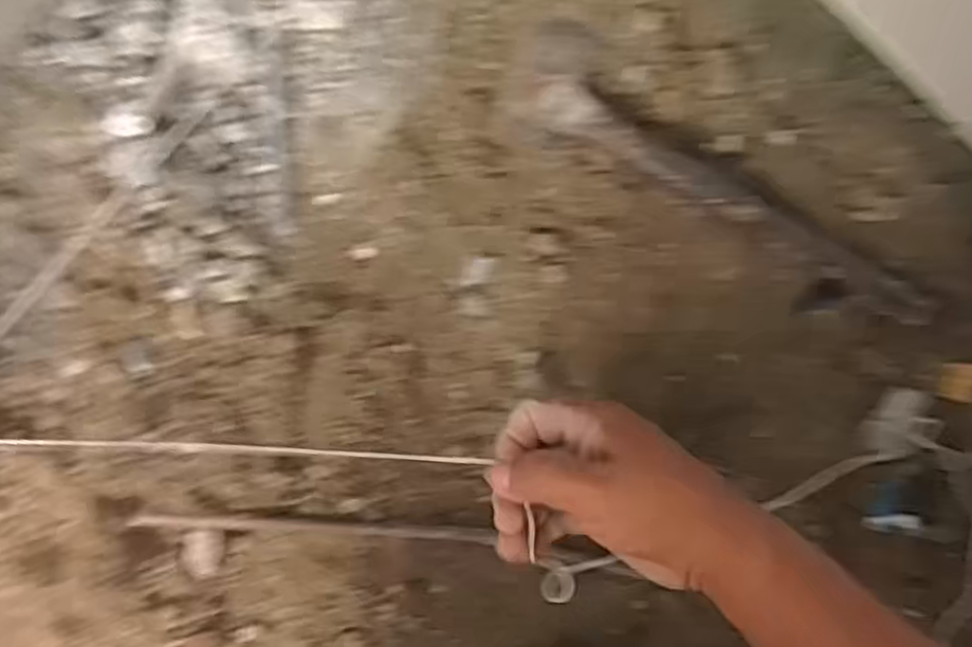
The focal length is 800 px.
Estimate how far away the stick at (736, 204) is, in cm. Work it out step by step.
Edges: (538, 88), (936, 303)
Actual size ≈ 26.5 cm
Apparent size = sqrt((936 - 538)^2 + (303 - 88)^2) = 452 px
Depth = focal length * actual size / apparent size = 800 * 26.5 / 452 = 46.9 cm
